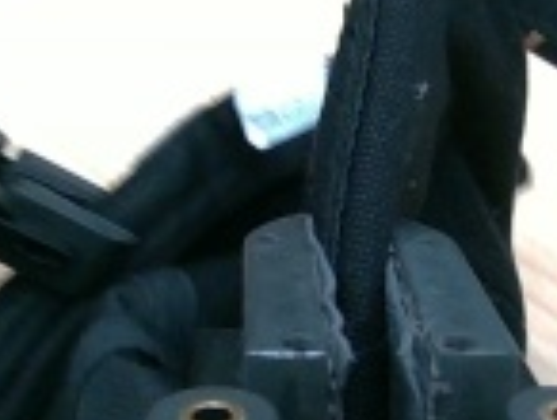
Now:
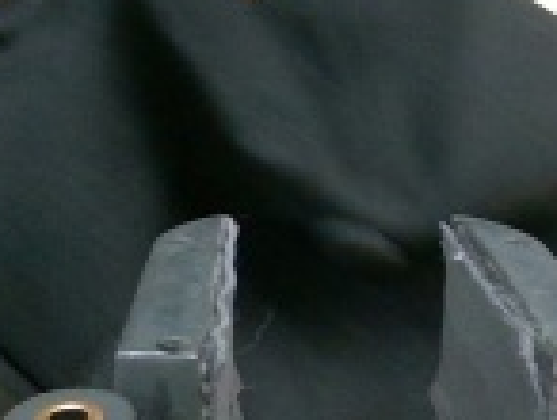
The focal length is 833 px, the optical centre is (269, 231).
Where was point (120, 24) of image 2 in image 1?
moved
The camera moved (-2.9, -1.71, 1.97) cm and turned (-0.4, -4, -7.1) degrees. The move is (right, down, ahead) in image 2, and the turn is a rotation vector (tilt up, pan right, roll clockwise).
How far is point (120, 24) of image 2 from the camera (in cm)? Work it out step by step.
Match in image 1: it moved, so can't triangulate
Estimated depth ≈ 20.3 cm
